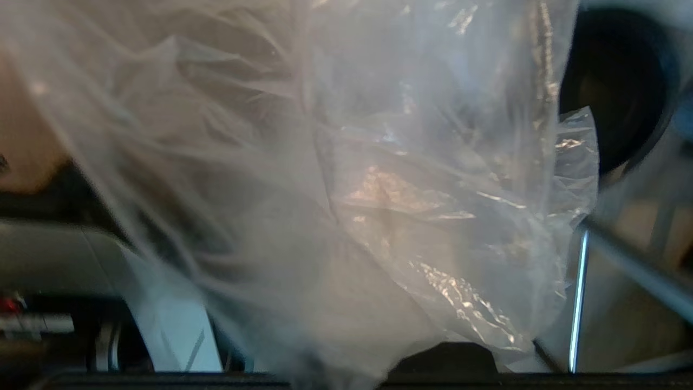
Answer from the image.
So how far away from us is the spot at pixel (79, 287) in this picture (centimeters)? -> 43.6 cm or so.
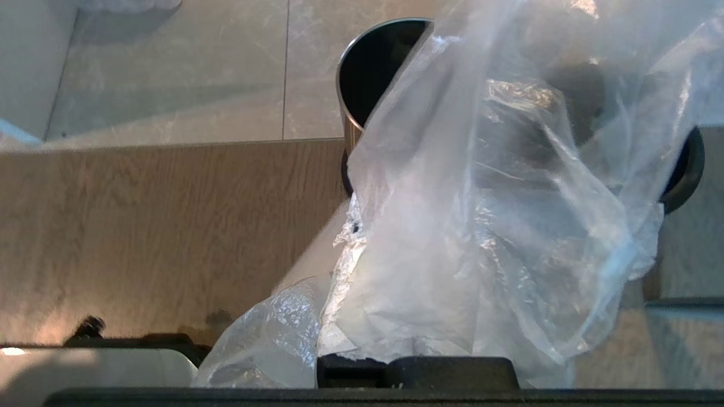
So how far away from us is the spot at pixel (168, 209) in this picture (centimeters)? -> 73.4 cm or so.
